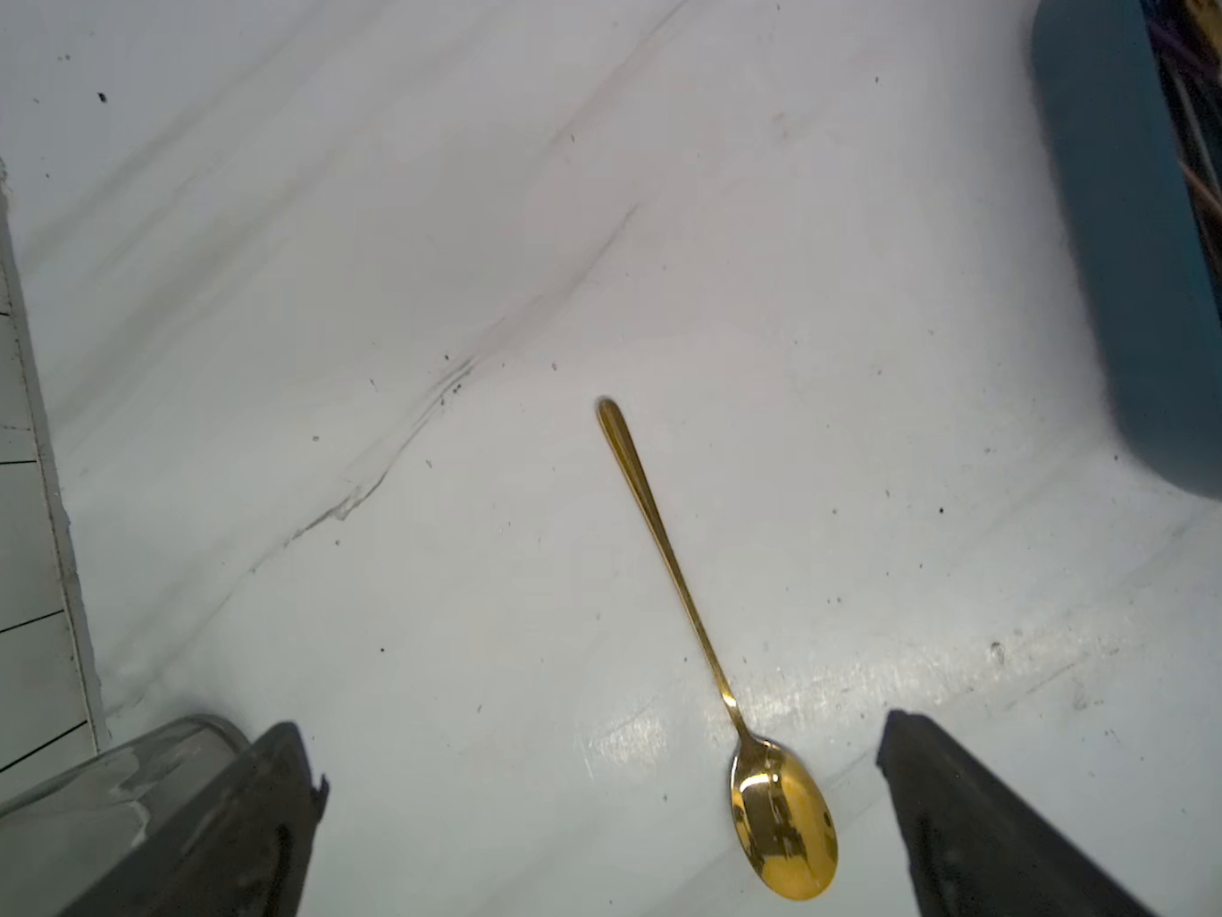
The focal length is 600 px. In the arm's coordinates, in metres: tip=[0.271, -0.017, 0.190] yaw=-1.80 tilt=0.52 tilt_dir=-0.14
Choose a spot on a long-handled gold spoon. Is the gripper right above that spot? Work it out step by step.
Long-handled gold spoon: at (670, 571)
Spot straight below the gripper: (600, 539)
Gap right in the image ≈ 0.031 m
Gap up in the image ≈ -0.013 m
Image right, in the arm's axes = (cos(yaw), sin(yaw)) = (cos(-1.80), sin(-1.80)) = (-0.227, -0.974)
Image up, in the arm's axes = (-sin(yaw), cos(yaw)) = (0.974, -0.227)
Move = gap right · image right + gap up · image up = 0.031 · (-0.227, -0.974) + (-0.013) · (0.974, -0.227) = (-0.020, -0.027) m
New position = tip + move = (0.271, -0.017) + (-0.020, -0.027) = (0.251, -0.044) m
Distance to move = √((-0.020)² + (-0.027)²) = 0.034 m
Lined up (within 0.02 m)? 0.034 ≥ 0.02, so no
